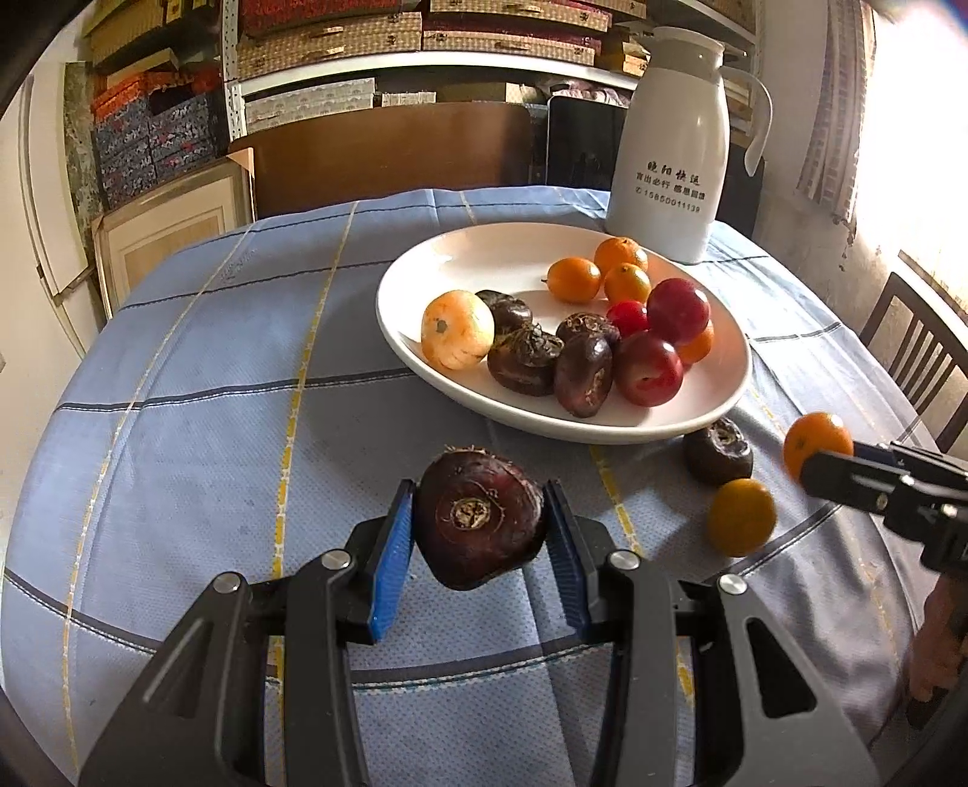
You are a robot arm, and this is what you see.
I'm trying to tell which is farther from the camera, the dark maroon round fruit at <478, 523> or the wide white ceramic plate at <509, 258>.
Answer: wide white ceramic plate
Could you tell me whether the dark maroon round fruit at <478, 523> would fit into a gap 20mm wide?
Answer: no
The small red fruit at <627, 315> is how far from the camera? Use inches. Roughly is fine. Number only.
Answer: 9
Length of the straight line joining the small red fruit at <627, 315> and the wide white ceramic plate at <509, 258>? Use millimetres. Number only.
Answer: 133
